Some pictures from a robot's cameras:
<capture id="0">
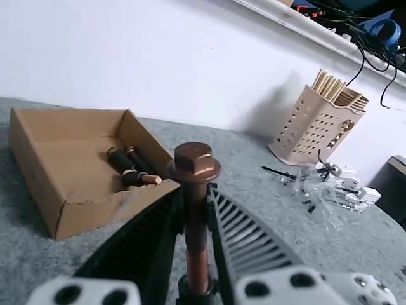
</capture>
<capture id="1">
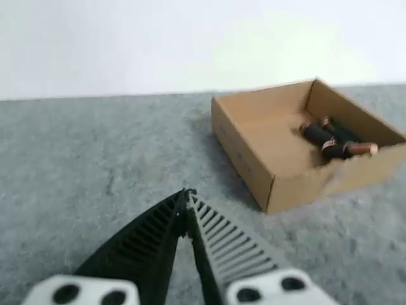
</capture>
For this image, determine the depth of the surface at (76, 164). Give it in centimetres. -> 33.1
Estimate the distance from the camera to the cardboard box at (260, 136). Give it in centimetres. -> 36.1
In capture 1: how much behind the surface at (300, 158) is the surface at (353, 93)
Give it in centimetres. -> 12.3
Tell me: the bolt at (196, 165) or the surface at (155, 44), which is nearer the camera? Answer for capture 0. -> bolt at (196, 165)
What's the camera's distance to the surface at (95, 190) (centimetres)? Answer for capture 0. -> 32.8
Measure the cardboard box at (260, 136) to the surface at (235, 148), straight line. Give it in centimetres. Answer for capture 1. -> 7.3
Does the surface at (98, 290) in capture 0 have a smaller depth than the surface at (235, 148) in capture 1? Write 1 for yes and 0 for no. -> 1
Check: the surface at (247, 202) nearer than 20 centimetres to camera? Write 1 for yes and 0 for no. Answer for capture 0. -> 0
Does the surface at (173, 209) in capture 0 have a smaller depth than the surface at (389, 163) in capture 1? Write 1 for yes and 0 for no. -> 1
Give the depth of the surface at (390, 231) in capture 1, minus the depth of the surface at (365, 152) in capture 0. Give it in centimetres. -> -76.6
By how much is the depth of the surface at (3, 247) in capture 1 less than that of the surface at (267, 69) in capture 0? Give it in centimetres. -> 34.3
